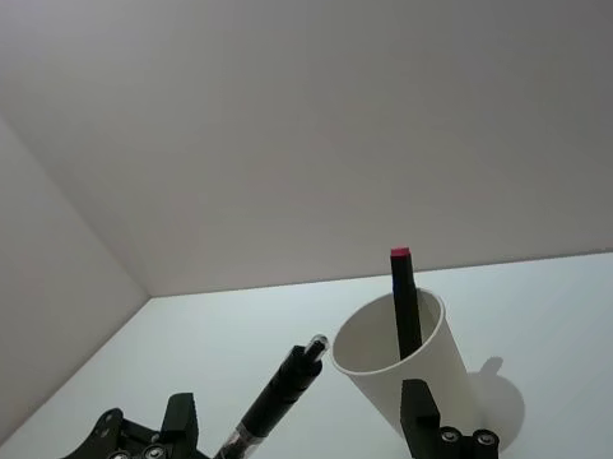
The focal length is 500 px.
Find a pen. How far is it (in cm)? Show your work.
Location: (268, 409)
Opposite edges: (252, 405), (276, 423)
Size in the image = sqrt((276 - 252)^2 + (423 - 405)^2) = 30 px
True size: about 1.1 cm
Distance = focal length * true size / size in the image = 500 * 1.1 / 30 = 18.3 cm
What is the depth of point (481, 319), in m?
0.497
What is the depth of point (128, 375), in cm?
80.6
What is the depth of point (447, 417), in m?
0.357
